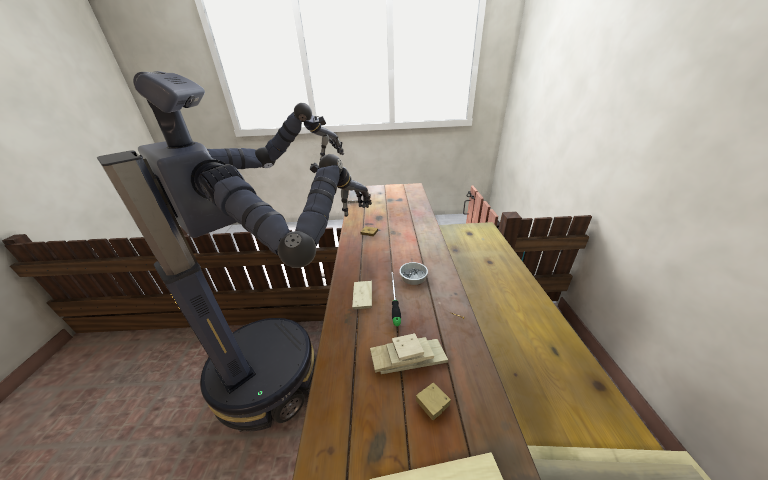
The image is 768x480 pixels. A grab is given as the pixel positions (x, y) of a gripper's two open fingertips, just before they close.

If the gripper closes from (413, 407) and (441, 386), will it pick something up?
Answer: Yes

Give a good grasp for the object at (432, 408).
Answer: [[416, 412], [440, 385]]

